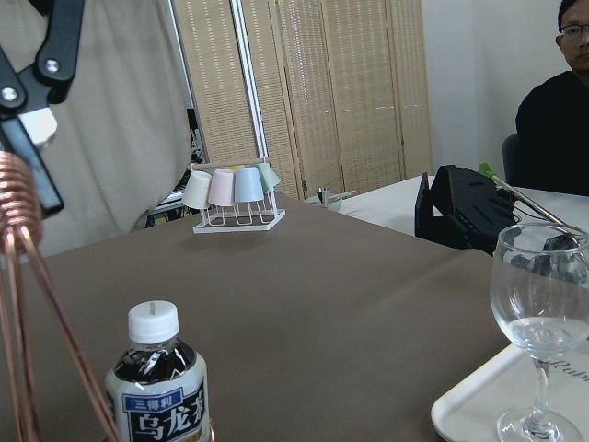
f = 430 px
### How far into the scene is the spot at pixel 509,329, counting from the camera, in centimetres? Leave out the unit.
33.6

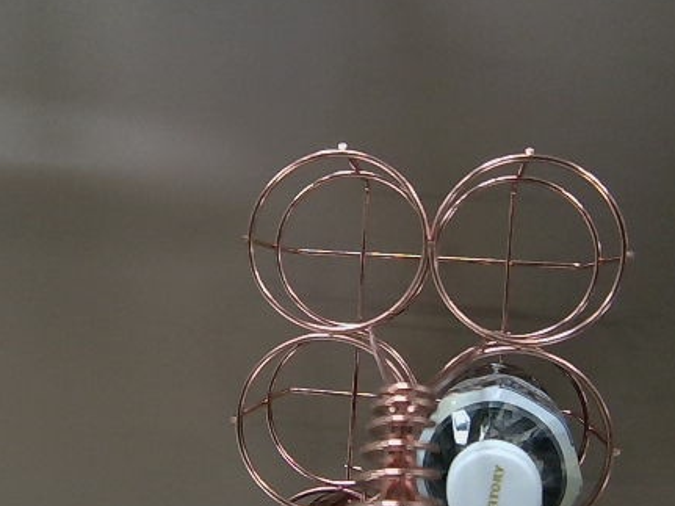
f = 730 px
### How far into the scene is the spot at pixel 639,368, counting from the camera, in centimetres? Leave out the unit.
47.3

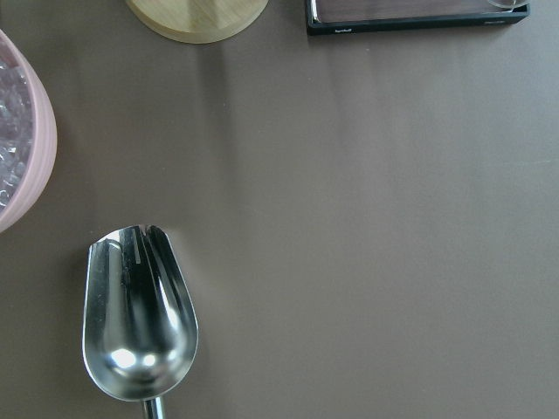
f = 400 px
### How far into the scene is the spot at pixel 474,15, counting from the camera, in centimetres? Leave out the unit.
38.2

